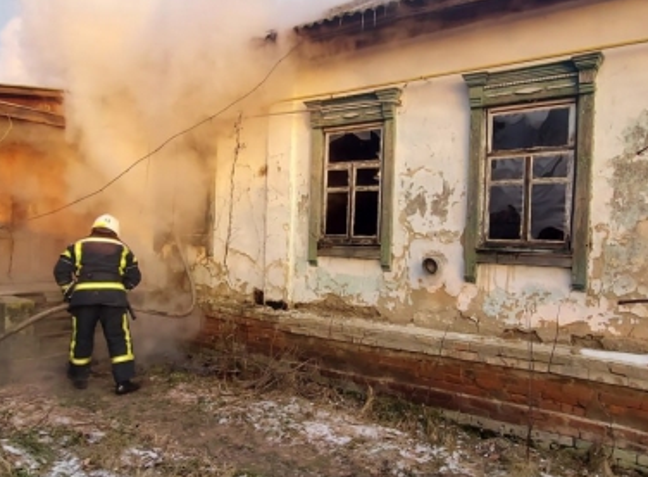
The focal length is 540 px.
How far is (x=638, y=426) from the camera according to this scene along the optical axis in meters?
4.32

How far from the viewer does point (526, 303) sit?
5086 mm

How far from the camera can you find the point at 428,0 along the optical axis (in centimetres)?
543

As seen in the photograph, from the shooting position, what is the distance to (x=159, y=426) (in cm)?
511

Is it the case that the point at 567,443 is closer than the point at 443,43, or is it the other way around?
the point at 567,443

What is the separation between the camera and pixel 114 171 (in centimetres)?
830

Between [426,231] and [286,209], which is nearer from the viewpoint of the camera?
[426,231]

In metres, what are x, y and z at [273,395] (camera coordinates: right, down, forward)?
(-0.56, 1.77, 6.04)

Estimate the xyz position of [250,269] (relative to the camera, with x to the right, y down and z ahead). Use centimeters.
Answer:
(-97, 42, 725)

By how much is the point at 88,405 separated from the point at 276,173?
343 centimetres

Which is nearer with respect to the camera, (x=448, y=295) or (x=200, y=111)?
(x=448, y=295)

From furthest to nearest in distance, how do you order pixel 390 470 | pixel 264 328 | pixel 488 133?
1. pixel 264 328
2. pixel 488 133
3. pixel 390 470

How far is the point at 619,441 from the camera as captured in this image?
437 cm

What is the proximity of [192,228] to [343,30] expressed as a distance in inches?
144

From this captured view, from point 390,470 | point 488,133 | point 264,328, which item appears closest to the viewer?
point 390,470

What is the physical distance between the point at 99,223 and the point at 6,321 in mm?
2576

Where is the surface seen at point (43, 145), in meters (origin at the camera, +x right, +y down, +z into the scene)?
(-4.50, -1.49, 8.97)

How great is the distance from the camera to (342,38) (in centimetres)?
637

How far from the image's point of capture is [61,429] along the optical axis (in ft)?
16.0

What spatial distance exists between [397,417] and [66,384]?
386cm

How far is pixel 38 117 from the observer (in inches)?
326

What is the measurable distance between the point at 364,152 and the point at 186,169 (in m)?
3.01

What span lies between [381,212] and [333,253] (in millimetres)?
837
